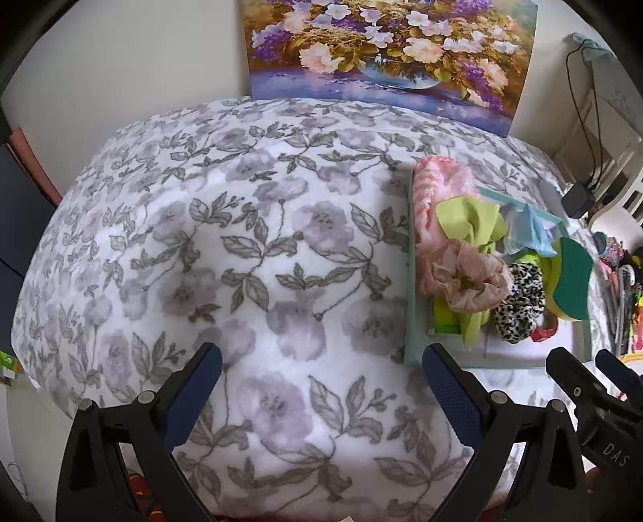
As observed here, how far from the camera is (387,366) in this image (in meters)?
0.207

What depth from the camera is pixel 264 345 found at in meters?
0.217

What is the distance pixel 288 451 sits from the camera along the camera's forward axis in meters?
0.174

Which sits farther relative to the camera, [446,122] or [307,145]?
[446,122]

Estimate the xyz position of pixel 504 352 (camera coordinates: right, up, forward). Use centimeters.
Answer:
(19.8, -8.2, 20.2)

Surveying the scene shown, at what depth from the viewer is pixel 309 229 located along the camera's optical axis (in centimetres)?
27.1

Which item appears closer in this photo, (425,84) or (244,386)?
(244,386)

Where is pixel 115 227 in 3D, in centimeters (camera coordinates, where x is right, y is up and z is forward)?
(-32.4, 7.8, 28.6)

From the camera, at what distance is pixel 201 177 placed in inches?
12.45

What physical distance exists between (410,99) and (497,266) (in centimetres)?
41.3

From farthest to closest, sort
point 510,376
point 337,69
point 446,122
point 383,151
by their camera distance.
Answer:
point 446,122, point 337,69, point 383,151, point 510,376

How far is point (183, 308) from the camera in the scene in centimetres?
23.1

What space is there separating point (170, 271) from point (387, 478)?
31.2 cm

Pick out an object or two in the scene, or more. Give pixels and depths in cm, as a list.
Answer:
- shallow mint-green tray (411, 289): 23.4 cm
- leopard-print scrunchie (521, 305): 19.0 cm
- pale pink scrunchie (462, 277): 18.7 cm
- blanket (225, 225): 27.7 cm
- pink knitted cloth (438, 181): 23.7 cm
- lime cloth (466, 219): 22.7 cm

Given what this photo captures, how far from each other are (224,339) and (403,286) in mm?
185

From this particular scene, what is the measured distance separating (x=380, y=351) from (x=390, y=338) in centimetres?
1.6

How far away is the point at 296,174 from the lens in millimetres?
311

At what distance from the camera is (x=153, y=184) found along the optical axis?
0.319 meters
